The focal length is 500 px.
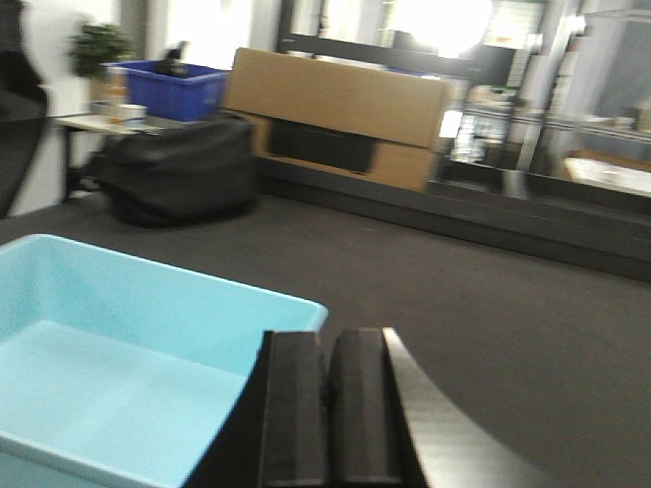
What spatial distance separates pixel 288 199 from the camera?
1090mm

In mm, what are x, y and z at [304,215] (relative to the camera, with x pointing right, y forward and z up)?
(-40, 1016, 26)

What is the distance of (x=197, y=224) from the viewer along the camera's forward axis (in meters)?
0.894

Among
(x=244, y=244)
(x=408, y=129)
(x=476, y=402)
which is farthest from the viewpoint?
(x=408, y=129)

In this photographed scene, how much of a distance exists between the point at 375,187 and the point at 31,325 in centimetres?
66.6

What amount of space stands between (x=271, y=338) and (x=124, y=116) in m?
1.793

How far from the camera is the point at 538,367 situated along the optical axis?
2.025ft

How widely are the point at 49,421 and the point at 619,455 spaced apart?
52.5cm

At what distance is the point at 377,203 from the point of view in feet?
3.398

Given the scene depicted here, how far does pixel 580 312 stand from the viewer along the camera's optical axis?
2.533 feet

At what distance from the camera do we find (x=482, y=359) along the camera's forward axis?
0.617 m

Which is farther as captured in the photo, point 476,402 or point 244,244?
point 244,244

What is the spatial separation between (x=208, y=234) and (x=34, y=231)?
26.0cm

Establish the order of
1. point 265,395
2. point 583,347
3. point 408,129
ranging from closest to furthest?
1. point 265,395
2. point 583,347
3. point 408,129

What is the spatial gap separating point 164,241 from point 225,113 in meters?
0.323

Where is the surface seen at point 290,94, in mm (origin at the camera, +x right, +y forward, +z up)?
(-70, 1037, 276)

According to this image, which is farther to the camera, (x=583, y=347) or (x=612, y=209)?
(x=612, y=209)

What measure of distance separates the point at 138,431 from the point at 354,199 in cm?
69.7

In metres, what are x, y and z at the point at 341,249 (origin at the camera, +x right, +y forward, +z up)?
(0.029, 0.871, -0.038)

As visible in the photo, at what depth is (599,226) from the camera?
103.7cm

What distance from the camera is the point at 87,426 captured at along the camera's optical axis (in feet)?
1.392

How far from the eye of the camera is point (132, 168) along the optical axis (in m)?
0.823

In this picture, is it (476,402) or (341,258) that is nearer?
(476,402)
